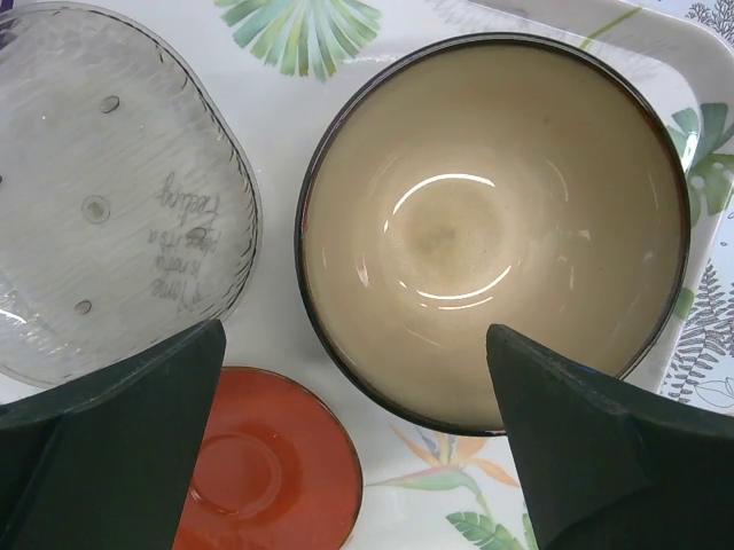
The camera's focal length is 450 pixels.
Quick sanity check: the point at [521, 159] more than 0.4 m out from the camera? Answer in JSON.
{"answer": false}
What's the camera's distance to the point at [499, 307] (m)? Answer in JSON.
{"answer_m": 0.197}
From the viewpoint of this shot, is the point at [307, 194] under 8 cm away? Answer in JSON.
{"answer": false}
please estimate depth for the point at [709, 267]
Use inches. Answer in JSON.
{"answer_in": 8.9}
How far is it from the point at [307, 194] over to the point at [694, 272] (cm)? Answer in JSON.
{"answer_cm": 20.7}
